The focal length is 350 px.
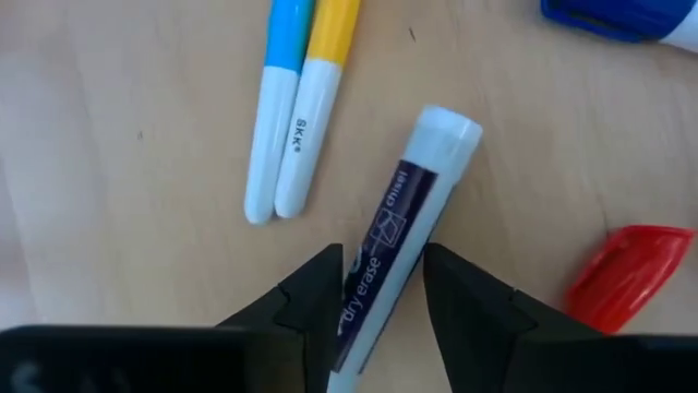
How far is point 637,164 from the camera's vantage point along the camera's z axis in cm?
9.9

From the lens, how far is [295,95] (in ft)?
0.364

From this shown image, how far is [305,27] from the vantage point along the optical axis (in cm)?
10.8

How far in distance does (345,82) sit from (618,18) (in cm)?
7.7

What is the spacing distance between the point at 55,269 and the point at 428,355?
148mm

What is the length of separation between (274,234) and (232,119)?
0.043 metres

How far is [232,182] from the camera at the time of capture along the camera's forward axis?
124mm

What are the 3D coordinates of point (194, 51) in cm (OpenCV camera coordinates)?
(-5.7, -5.3, 12.6)

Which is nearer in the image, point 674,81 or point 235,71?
point 674,81

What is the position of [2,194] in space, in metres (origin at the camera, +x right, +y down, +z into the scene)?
(-0.145, -0.002, 0.145)

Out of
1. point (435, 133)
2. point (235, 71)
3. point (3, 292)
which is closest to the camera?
point (435, 133)

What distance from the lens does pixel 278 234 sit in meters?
0.121

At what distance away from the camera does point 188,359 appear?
0.113 ft

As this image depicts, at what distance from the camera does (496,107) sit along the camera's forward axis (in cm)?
10.6

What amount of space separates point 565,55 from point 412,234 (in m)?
0.069

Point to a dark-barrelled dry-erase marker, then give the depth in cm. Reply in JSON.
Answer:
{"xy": [398, 235], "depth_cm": 9.7}

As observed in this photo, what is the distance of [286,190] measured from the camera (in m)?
0.112

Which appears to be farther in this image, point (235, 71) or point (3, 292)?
point (3, 292)
